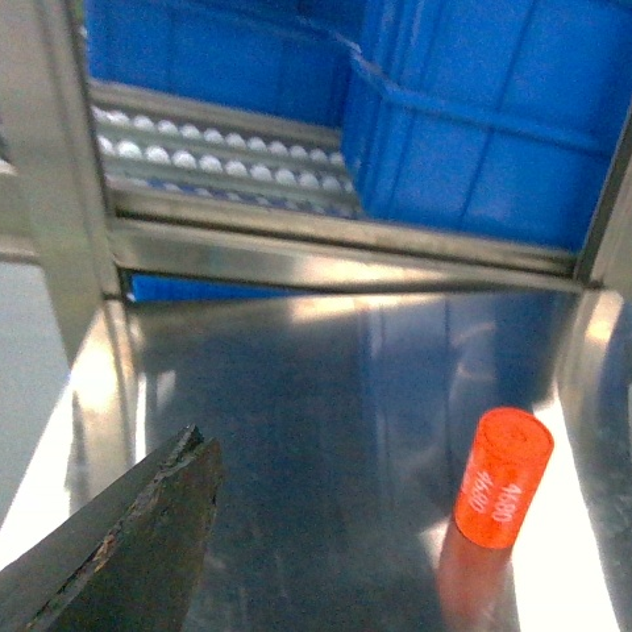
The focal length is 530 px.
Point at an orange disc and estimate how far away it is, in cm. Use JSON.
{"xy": [514, 444], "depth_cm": 31.6}
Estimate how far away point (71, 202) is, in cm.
49.3
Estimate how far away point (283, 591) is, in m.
0.31
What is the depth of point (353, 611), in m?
0.31
